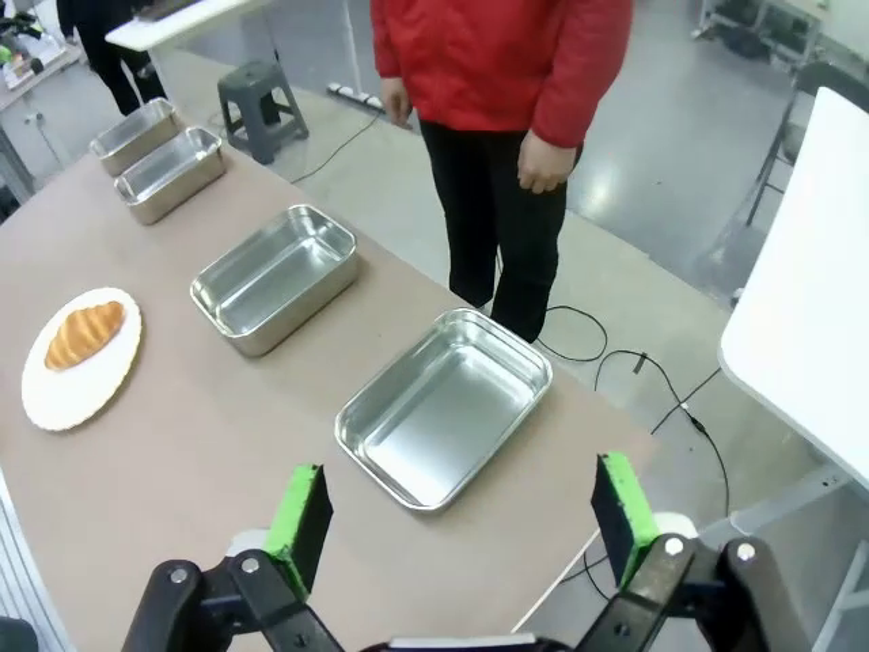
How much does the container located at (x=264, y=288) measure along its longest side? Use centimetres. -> Approximately 19 centimetres
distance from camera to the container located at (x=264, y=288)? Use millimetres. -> Approximately 578 millimetres
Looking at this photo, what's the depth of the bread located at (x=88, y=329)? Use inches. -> Approximately 21 inches
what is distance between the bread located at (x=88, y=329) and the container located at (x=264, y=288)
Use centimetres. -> Approximately 25 centimetres
